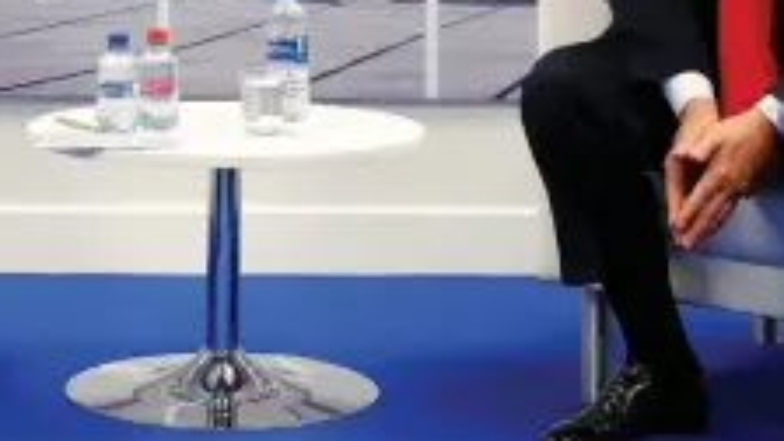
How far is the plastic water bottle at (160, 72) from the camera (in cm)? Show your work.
Opposite edges: (158, 25), (157, 131)
Real span ≈ 15.3 cm
Span in the image = √((158 − 157)² + (131 − 25)²) = 106 px
Focal length ≈ 1890 px
Depth = focal length × real span ÷ span in the image = 1890 × 15.3 ÷ 106 = 272.8 cm
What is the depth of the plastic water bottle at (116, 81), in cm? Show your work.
Opposite edges: (116, 30), (115, 132)
Real span ≈ 14.7 cm
Span in the image = √((116 − 115)² + (132 − 30)²) = 102 px
Depth = focal length × real span ÷ span in the image = 1890 × 14.7 ÷ 102 = 272.4 cm
